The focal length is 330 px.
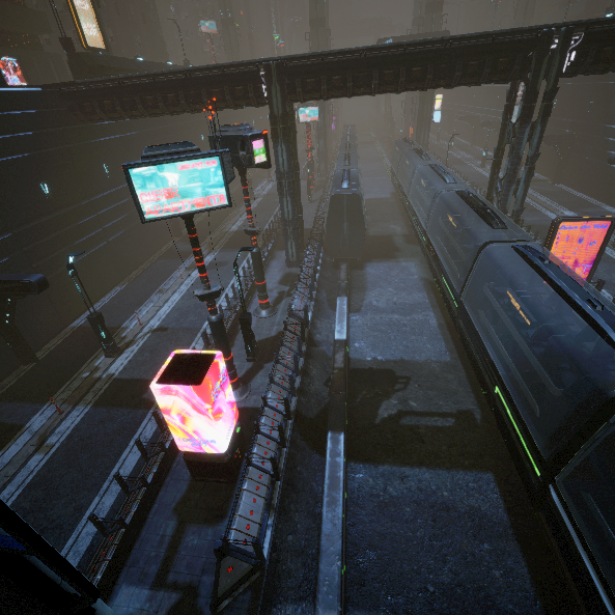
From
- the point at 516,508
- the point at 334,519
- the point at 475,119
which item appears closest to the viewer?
the point at 334,519

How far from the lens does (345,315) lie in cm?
1917

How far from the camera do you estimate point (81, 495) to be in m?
10.7

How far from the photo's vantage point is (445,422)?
1353cm

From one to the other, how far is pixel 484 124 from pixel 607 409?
181 ft

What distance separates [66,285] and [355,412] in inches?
726

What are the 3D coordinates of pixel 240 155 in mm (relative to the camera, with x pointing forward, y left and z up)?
(14245, 2909, 6533)

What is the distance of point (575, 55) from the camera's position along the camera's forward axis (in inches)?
636

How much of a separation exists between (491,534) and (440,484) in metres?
1.84

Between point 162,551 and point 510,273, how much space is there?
51.9 feet

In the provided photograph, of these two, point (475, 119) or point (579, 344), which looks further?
point (475, 119)

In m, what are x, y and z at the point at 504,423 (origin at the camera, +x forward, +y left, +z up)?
(11.03, -6.45, -3.82)

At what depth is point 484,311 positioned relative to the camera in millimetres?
15299

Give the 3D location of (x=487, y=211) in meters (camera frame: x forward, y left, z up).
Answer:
(15.63, -8.31, 4.45)

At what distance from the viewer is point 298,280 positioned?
2036 centimetres

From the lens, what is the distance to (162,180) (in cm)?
892

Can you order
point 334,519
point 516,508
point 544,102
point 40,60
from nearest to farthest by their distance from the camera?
point 334,519 < point 516,508 < point 544,102 < point 40,60

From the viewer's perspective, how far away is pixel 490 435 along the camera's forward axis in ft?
42.4

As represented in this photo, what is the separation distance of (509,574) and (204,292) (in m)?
12.3

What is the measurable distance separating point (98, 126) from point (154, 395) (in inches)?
758

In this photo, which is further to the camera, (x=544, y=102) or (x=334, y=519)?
(x=544, y=102)

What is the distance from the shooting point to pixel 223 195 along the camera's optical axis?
32.0 ft

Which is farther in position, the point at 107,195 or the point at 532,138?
the point at 107,195
